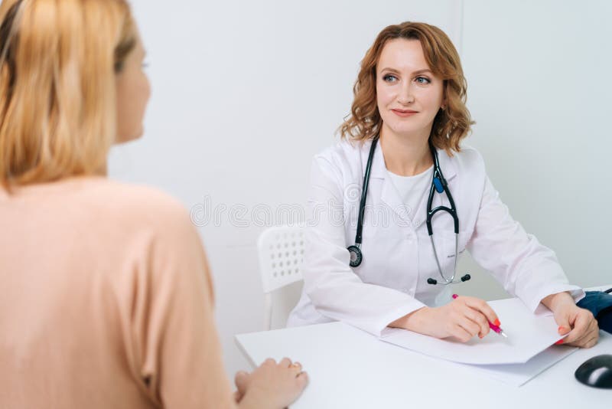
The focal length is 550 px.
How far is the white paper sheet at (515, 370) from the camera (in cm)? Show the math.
Opposite edges: (472, 370), (578, 349)
Actual size ≈ 19.1 cm
Apparent size = √((578 − 472)² + (370 − 349)²) = 108 px
Distance from the camera = focal length × actual size / apparent size = 550 × 19.1 / 108 = 97.3 cm
